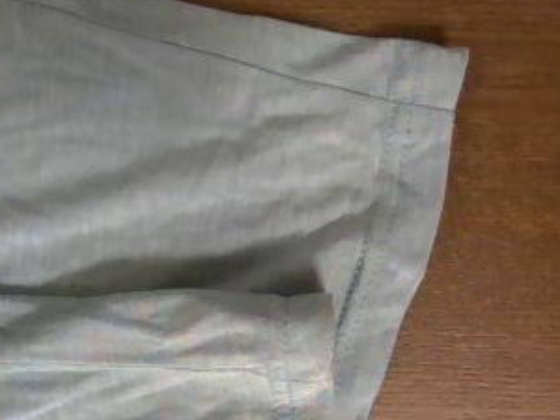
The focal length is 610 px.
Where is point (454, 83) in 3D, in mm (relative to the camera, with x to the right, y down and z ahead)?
(58, -42, 208)

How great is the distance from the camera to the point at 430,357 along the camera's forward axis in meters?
0.21

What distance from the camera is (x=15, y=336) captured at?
0.653 feet

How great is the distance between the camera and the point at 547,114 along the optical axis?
0.21 meters

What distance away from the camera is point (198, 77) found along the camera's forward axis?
205mm

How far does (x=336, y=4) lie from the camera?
0.21 m

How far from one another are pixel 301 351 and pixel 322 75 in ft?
0.30

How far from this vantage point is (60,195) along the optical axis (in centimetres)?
20.2

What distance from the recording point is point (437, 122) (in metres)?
0.21

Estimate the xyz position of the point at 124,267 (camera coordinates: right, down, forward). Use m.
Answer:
(-0.053, 0.020, 0.203)

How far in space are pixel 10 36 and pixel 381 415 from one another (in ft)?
0.59

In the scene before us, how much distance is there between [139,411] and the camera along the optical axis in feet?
0.66

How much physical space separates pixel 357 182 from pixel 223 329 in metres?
0.07

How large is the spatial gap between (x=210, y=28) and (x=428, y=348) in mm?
131

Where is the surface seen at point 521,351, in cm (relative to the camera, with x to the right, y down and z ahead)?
(8.3, 4.9, 21.1)

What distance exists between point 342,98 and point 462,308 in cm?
8.3

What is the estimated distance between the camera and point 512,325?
211mm

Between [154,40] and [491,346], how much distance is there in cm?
15.5
